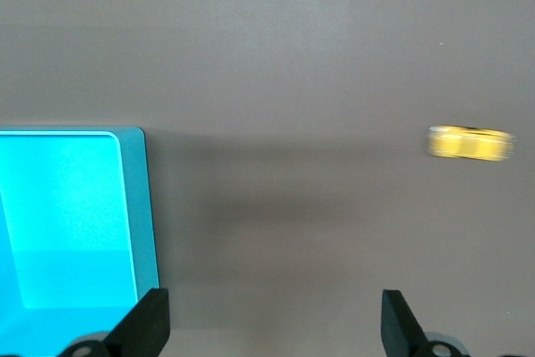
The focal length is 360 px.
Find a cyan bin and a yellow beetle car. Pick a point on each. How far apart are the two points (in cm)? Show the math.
Cyan bin: at (79, 261), depth ≈ 57.1 cm
Yellow beetle car: at (463, 142), depth ≈ 53.5 cm
Difference in the image plane ≈ 62.5 cm
Depth difference = 57.1 - 53.5 = 3.6 cm
Total distance = sqrt(difference in the image plane^2 + depth difference^2) = sqrt(62.5^2 + 3.6^2) = 62.6 cm
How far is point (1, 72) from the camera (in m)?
0.50
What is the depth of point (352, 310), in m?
0.61
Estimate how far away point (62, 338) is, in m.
0.52
